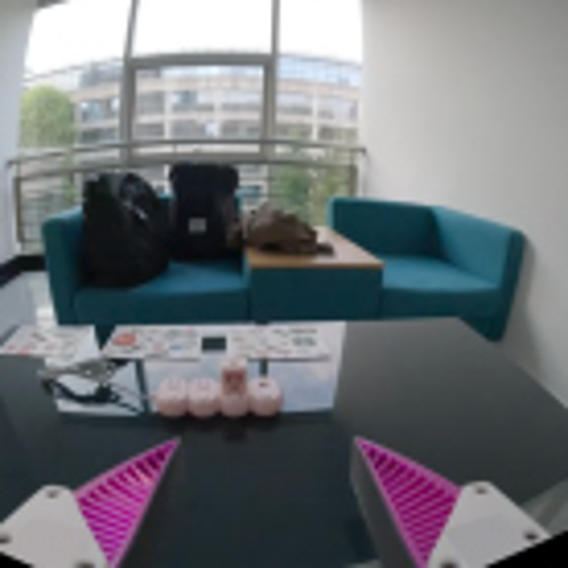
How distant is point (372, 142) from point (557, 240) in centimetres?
208.7

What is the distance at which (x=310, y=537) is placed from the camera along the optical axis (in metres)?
0.32

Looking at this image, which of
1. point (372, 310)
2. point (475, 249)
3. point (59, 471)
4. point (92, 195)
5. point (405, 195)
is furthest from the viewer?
point (405, 195)

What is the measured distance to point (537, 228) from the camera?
1208mm

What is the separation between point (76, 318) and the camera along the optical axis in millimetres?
1094

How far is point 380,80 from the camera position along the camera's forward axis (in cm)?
256.1

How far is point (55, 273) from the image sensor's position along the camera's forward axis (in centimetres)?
104.1

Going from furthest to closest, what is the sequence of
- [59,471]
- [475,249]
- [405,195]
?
[405,195] → [475,249] → [59,471]

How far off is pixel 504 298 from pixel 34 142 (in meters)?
3.99

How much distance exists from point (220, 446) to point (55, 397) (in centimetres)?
31.2

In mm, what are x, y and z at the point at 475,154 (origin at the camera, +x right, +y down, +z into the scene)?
(996, -678, 1584)

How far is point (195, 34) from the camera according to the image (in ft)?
8.92

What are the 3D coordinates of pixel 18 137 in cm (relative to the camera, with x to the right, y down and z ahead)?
(-263.0, -153.8, 265.3)

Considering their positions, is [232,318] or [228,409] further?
[232,318]

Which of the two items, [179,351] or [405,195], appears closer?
[179,351]

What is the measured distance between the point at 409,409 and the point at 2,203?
357.8 cm

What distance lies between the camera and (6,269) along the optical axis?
2609 millimetres

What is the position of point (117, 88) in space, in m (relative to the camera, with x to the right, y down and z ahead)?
(-1.530, -1.883, 2.770)

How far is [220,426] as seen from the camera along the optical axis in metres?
0.50

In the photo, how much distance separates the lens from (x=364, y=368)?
0.68m

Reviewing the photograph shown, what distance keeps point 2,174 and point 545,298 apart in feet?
13.24

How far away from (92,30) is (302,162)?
257.2 centimetres

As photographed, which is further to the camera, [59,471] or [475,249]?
[475,249]
